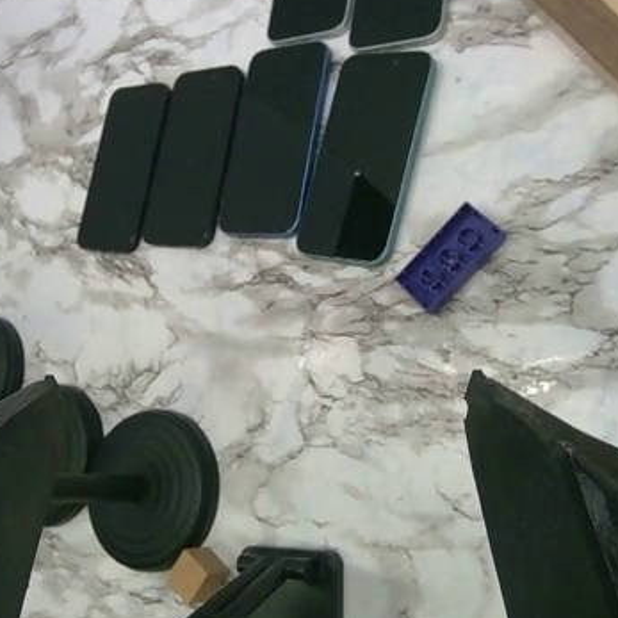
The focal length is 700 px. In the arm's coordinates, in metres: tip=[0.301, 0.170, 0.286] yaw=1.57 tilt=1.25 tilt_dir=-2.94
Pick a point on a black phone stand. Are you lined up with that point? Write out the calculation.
Black phone stand: pixel (284, 595)
Where the gripper would land if it went straight down: (545, 477)
Error right in the picture ≈ -0.158 m
Error up in the picture ≈ -0.062 m
Picture right, in the arm's axes = (cos(yaw), sin(yaw)) = (cos(1.57), sin(1.57)) = (0.001, 1.000)
Picture up, in the arm's axes = (-sin(yaw), cos(yaw)) = (-1.000, 0.001)
Move = error right × picture right + error up × picture up = -0.158 × (0.001, 1.000) + (-0.062) × (-1.000, 0.001) = (0.062, -0.158) m
Target = tip + move = (0.301, 0.170) + (0.062, -0.158) = (0.363, 0.012) m
Length of the move = √(0.062² + (-0.158)²) = 0.170 m
Lined up (within 0.02 m)? 0.170 ≥ 0.02, so no
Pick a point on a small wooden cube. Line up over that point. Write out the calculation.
Small wooden cube: pixel (198, 576)
Where the gripper would land if it went straight down: (545, 477)
Error right in the picture ≈ -0.212 m
Error up in the picture ≈ -0.052 m
Picture right, in the arm's axes = (cos(yaw), sin(yaw)) = (cos(1.57), sin(1.57)) = (0.001, 1.000)
Picture up, in the arm's axes = (-sin(yaw), cos(yaw)) = (-1.000, 0.001)
Move = error right × picture right + error up × picture up = -0.212 × (0.001, 1.000) + (-0.052) × (-1.000, 0.001) = (0.052, -0.212) m
Target = tip + move = (0.301, 0.170) + (0.052, -0.212) = (0.353, -0.042) m
Length of the move = √(0.052² + (-0.212)²) = 0.218 m
Lined up before the move (within 0.02 m)? 0.218 ≥ 0.02, so no
